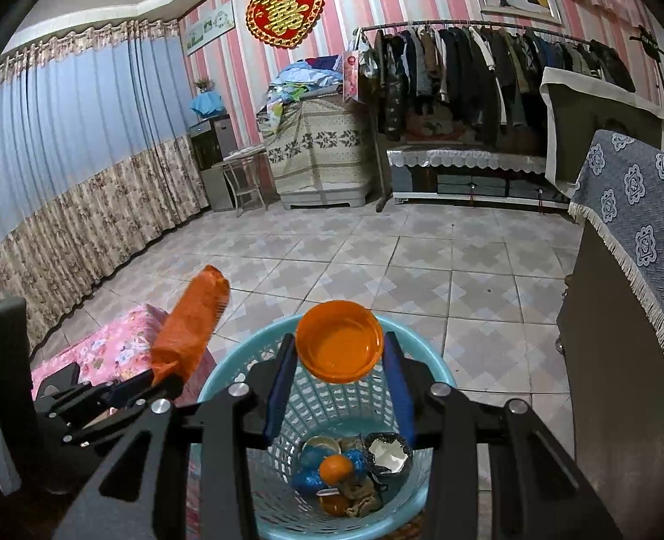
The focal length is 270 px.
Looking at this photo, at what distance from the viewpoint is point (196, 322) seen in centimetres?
18.3

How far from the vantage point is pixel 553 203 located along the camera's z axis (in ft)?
4.467

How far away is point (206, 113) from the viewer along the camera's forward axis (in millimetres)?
2210

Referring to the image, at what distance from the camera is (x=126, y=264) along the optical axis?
209.8cm

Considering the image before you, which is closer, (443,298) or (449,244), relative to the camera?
(443,298)

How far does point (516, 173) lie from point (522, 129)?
323 mm

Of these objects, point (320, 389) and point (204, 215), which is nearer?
point (320, 389)

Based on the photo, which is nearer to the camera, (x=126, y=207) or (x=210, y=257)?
(x=210, y=257)

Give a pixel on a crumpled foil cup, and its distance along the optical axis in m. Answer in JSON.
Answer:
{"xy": [387, 452], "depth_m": 0.307}

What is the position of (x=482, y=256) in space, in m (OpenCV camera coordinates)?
(0.741, -0.065, 1.181)

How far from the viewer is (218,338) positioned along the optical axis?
1.047m

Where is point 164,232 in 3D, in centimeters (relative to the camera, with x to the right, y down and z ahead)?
(-189.5, -41.7, 260.2)

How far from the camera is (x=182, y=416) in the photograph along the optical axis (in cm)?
6.4

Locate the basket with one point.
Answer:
[233,375]

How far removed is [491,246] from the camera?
1.235 m

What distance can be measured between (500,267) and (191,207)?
294.7 centimetres

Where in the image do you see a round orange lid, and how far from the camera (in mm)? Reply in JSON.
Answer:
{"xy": [339, 347], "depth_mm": 131}

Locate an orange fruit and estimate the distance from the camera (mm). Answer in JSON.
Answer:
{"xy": [335, 469], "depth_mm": 290}

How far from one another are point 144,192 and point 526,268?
314.3cm

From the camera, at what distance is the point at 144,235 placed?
2257 millimetres

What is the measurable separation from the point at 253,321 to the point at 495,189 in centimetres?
172.1
